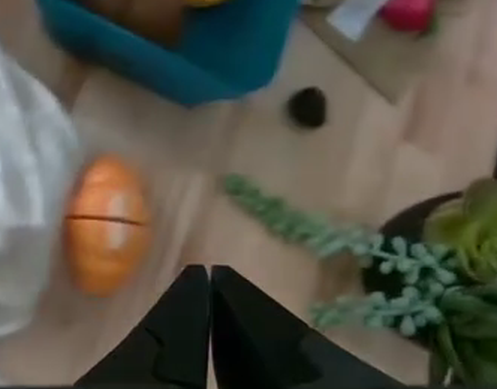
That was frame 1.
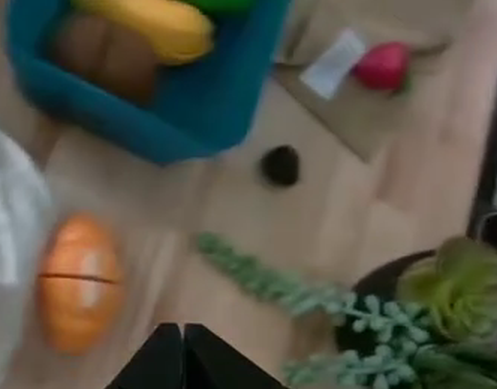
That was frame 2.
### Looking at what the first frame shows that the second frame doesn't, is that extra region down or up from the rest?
down

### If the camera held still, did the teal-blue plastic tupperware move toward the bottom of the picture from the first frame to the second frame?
yes

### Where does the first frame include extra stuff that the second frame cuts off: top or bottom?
bottom

